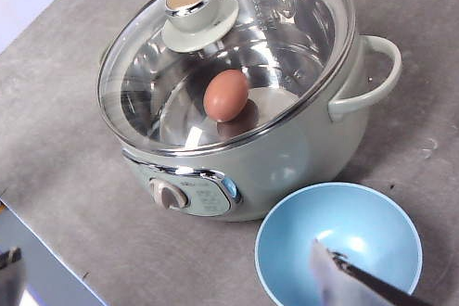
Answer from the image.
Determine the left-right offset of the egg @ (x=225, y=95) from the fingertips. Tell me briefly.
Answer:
About 53mm to the right, I think.
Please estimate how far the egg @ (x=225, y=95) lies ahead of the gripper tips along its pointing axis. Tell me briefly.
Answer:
The egg @ (x=225, y=95): 299mm.
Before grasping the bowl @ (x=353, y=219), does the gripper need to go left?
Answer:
No.
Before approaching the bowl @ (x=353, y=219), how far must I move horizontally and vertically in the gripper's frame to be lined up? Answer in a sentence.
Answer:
It's 156mm to the right and 90mm down.
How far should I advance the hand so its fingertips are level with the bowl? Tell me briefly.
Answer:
207mm forward.
